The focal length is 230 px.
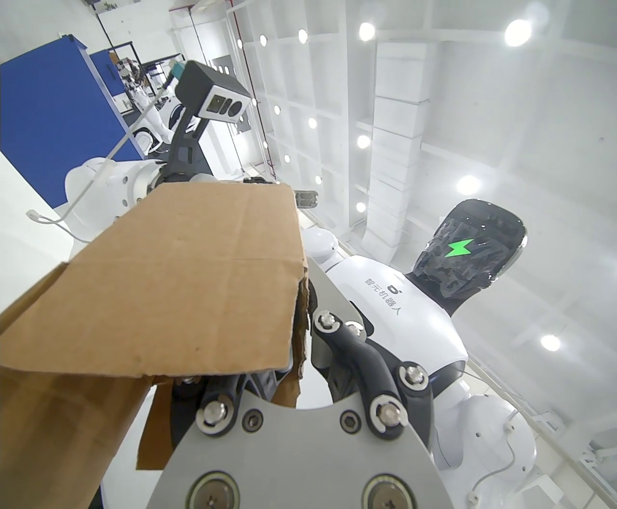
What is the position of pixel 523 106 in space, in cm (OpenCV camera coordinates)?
(265.6, -184.3, 248.9)

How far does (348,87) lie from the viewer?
3964 mm

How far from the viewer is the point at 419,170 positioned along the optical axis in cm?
405.1

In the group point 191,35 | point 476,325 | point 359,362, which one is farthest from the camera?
point 191,35

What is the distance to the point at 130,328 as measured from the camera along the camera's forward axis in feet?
0.201

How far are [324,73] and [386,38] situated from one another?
1.547 metres

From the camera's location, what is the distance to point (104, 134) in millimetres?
1086

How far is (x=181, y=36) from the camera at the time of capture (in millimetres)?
5080

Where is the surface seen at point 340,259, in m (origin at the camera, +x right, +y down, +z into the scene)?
(0.095, -0.004, 0.544)

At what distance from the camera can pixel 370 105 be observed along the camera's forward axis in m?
4.243

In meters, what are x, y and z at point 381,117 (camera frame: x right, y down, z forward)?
(1.325, -2.348, 3.706)

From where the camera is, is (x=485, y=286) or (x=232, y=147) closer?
(x=485, y=286)

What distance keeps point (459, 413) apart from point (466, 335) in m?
5.537

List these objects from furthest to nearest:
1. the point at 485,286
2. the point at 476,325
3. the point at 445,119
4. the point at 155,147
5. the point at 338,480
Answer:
the point at 476,325 → the point at 445,119 → the point at 155,147 → the point at 485,286 → the point at 338,480

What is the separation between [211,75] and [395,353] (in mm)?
391

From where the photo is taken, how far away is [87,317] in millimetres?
63

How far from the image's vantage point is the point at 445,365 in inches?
13.58

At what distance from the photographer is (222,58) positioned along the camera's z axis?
5887 mm

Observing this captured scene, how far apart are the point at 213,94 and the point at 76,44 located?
4.457 ft

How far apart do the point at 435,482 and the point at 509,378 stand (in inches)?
249.30

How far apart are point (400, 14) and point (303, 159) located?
3.862 m

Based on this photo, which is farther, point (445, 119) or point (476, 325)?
point (476, 325)

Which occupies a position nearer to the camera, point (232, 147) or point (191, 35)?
point (191, 35)
